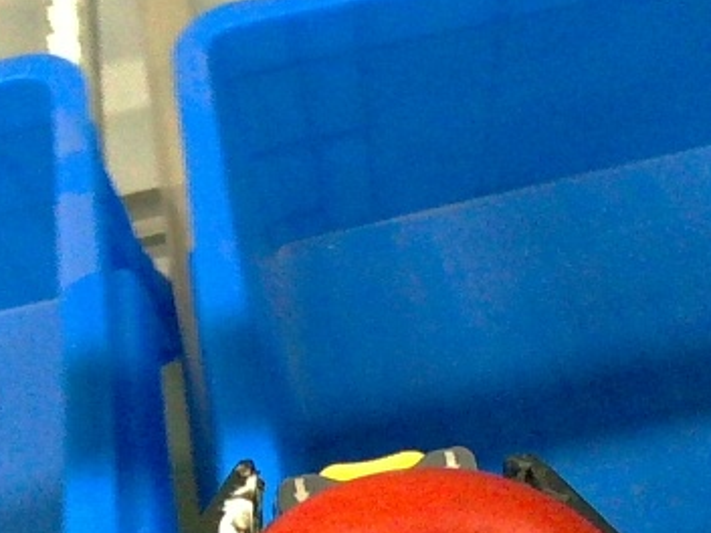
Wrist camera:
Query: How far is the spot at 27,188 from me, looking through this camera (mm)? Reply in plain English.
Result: The estimated depth of the spot at 27,188 from the camera is 369 mm.
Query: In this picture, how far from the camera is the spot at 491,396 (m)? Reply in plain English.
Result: The depth of the spot at 491,396 is 0.417 m.
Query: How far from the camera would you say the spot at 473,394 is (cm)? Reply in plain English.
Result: The z-distance from the camera to the spot at 473,394 is 41.8 cm.
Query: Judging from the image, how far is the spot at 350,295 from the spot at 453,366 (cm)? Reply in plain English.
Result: Measured point to point, the spot at 350,295 and the spot at 453,366 are 6.8 cm apart.
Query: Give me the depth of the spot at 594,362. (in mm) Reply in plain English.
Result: Measured from the camera, the spot at 594,362 is 425 mm away.
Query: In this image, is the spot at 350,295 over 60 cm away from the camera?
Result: no
